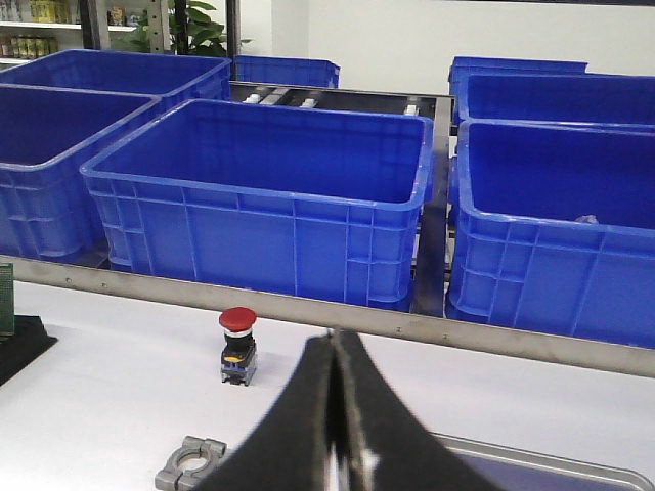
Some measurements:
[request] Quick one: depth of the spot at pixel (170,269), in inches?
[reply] About 26.5 inches
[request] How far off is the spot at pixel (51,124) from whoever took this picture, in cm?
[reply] About 96.0 centimetres
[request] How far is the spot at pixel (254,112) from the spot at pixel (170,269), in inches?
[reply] About 12.6 inches
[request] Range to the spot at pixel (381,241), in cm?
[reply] About 57.4 centimetres
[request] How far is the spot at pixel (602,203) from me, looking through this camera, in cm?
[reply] About 78.5 centimetres
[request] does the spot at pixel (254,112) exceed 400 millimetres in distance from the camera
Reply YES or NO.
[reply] YES
